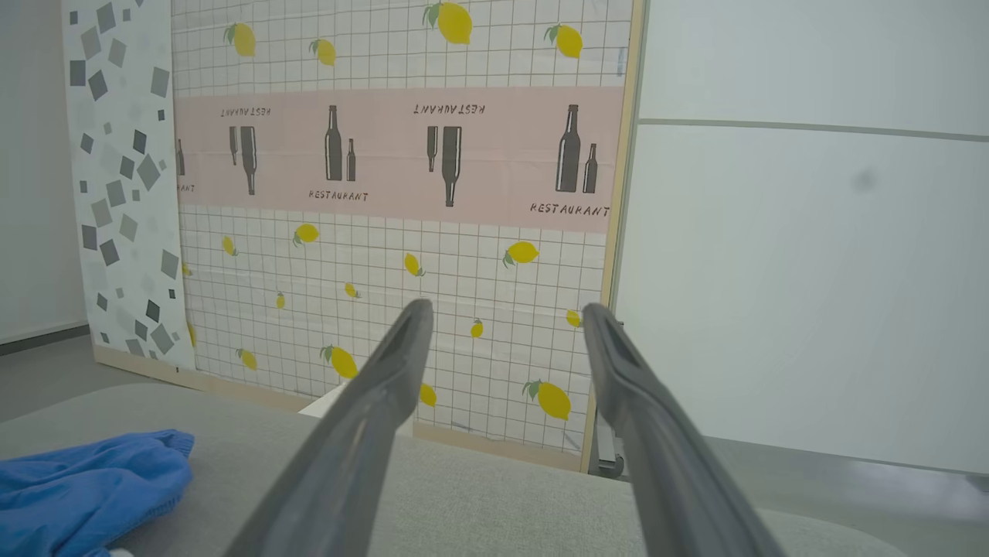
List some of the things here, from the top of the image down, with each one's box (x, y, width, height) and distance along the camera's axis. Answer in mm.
- white partition panel: [639, 0, 350, 135]; 808 mm
- lemon patterned partition panel: [173, 0, 459, 455]; 1089 mm
- white partition panel: [617, 125, 372, 348]; 923 mm

